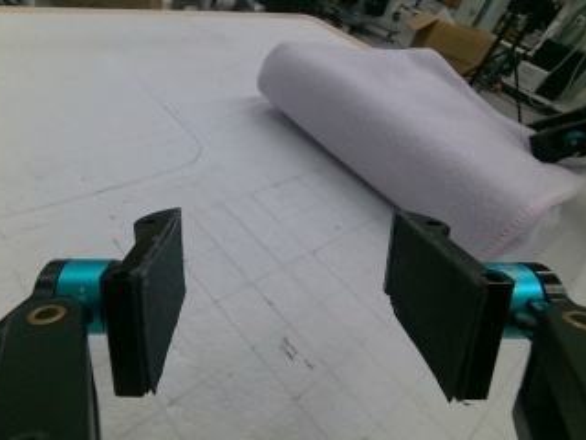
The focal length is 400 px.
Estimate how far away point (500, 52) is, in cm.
250.8
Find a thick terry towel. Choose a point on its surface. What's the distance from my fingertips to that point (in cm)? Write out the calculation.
Where the fingertips would meet: pixel (281, 246), depth ≈ 11.4 cm
Thick terry towel: pixel (385, 105), depth ≈ 23.6 cm
Forward = object depth - fingertip depth = 23.6 - 11.4 = 12.2 cm
Right of the fingertips ≈ 7.2 cm
Down from the fingertips ≈ -7.6 cm
Straight-line distance = √(forward² + right² + down²) = √(12.2² + 7.2² + (-7.6)²) = 16.1 cm
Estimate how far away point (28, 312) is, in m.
0.065
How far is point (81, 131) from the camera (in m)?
0.222
